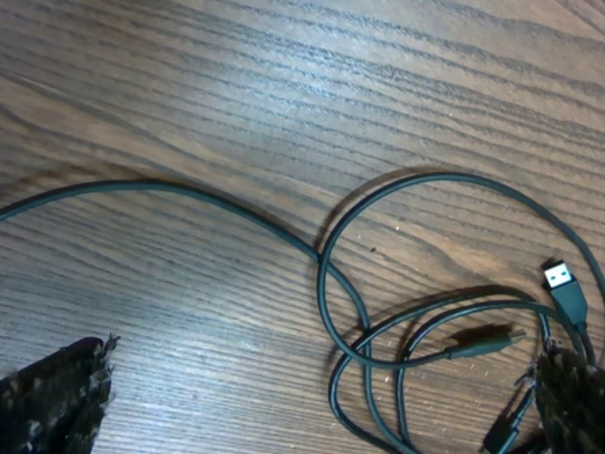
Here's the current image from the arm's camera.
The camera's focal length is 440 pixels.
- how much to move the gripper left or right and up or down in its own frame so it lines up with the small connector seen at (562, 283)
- Right by 13.2 cm, then down by 7.4 cm
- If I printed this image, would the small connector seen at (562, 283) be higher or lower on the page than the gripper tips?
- Higher
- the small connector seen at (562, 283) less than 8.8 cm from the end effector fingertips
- No
